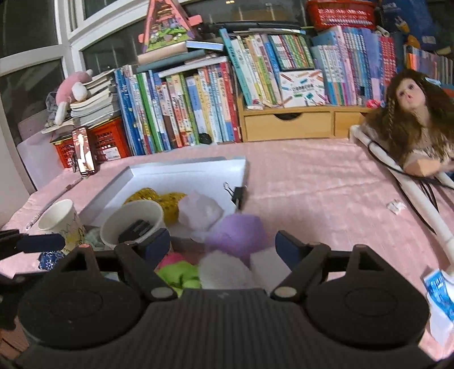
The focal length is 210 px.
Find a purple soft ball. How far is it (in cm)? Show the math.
Location: (240, 235)
Opposite edges: (213, 226), (266, 246)
Size in pixels = sqrt((266 - 213)^2 + (246 - 226)^2) = 57 px
Physical size ≈ 6.3 cm
Distance = focal length * physical size / size in pixels = 210 * 6.3 / 57 = 23.2 cm
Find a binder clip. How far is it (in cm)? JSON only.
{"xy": [237, 194], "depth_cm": 31.5}
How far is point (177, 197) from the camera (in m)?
0.328
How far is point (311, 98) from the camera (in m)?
0.490
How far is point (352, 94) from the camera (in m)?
0.467
